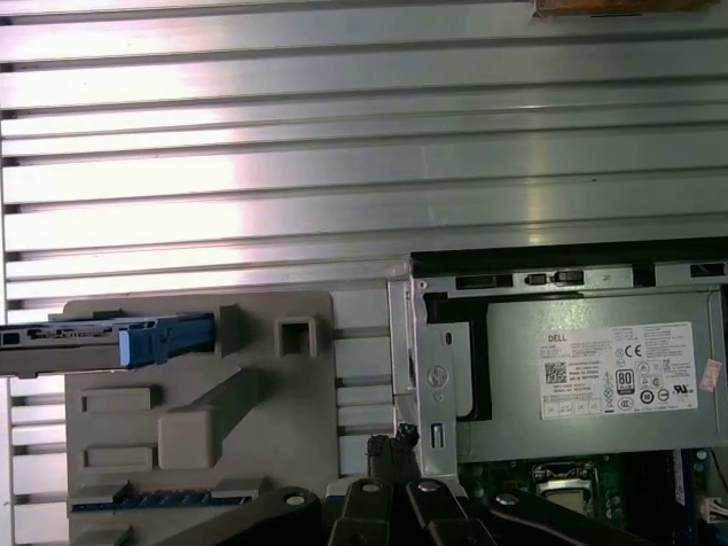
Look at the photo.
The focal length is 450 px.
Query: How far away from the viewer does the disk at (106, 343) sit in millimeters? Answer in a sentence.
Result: The depth of the disk at (106, 343) is 218 mm.
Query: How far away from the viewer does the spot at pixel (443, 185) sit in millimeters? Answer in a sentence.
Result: The depth of the spot at pixel (443, 185) is 380 mm.
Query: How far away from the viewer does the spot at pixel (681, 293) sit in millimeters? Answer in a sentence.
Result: The depth of the spot at pixel (681, 293) is 219 mm.
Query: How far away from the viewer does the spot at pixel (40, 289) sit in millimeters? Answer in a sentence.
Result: The depth of the spot at pixel (40, 289) is 372 mm.
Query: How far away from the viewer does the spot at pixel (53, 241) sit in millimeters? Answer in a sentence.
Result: The depth of the spot at pixel (53, 241) is 374 mm.
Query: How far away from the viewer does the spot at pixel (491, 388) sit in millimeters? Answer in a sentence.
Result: The depth of the spot at pixel (491, 388) is 215 mm.
